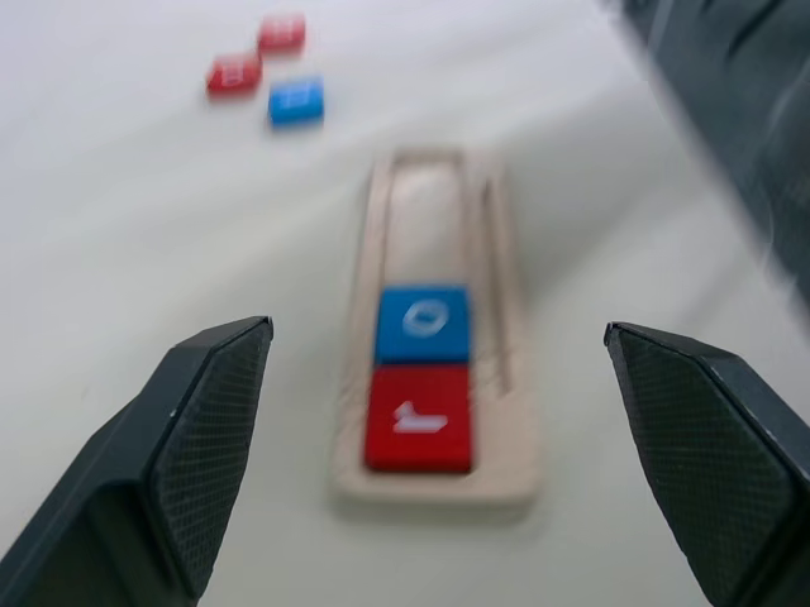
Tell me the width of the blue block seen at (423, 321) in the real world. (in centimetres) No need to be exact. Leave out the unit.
3
